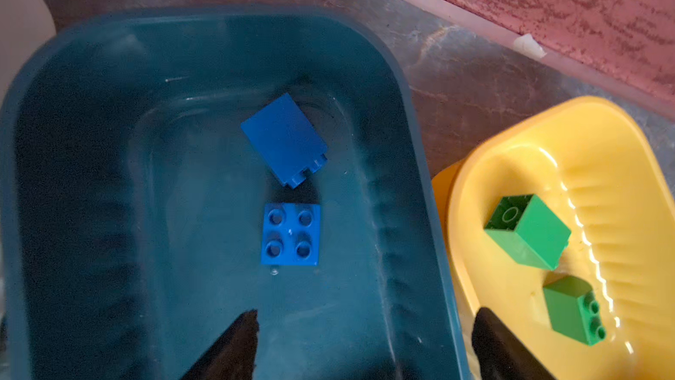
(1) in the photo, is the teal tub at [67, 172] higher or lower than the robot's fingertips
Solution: higher
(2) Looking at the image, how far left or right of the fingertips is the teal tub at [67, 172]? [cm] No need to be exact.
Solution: 13 cm left
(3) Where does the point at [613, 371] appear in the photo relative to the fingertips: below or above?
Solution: below
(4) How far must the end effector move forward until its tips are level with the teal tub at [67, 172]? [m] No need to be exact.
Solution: 0.05 m
